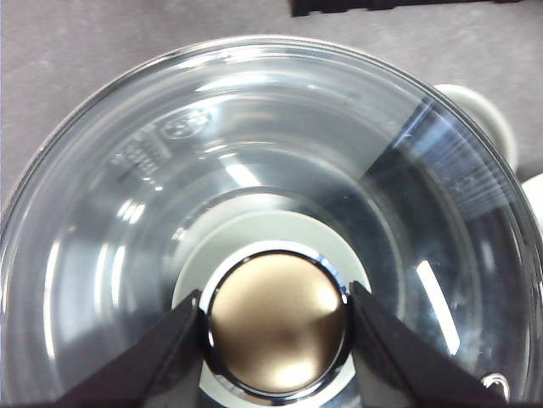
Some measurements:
Question: How much distance separates the camera from the point at (442,115)?
A: 18.6 centimeters
B: 36.6 centimeters
Answer: A

Question: Depth to the point at (169,111), please.
A: 26.7 centimeters
B: 19.0 centimeters
C: 13.5 centimeters
D: 9.6 centimeters
Answer: B

Question: Compute the depth of the point at (26,348) in camera coordinates.
A: 31.5 centimeters
B: 4.7 centimeters
C: 16.7 centimeters
D: 8.8 centimeters
Answer: C

Question: Please tell me the depth of the point at (328,245) as seen from the camera.
A: 17.9 centimeters
B: 8.7 centimeters
C: 36.8 centimeters
Answer: A

Question: So is the point at (226,263) further from the camera than 5.7 centimeters, would you say?
A: No
B: Yes
Answer: B

